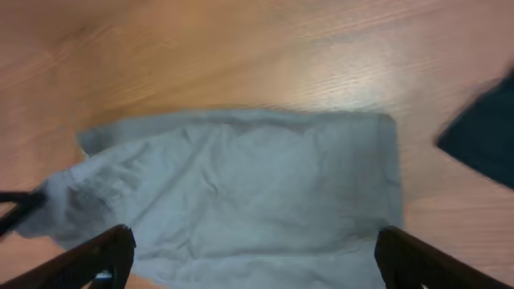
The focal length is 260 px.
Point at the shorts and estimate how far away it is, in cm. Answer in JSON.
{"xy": [241, 193], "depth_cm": 36.3}
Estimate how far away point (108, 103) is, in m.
0.465
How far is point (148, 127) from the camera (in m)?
0.416
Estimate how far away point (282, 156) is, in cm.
34.2
